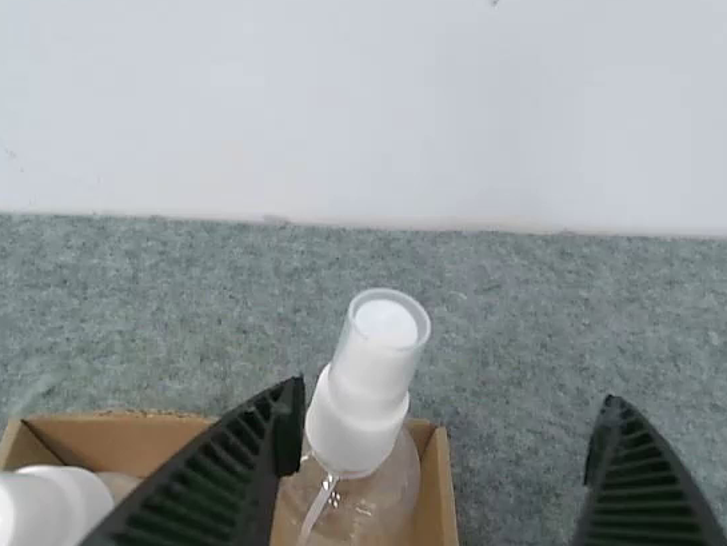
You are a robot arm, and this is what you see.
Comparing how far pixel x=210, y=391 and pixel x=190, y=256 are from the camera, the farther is pixel x=190, y=256.
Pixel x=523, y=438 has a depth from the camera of twenty-seven centimetres.
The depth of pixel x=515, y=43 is twenty-seven centimetres.
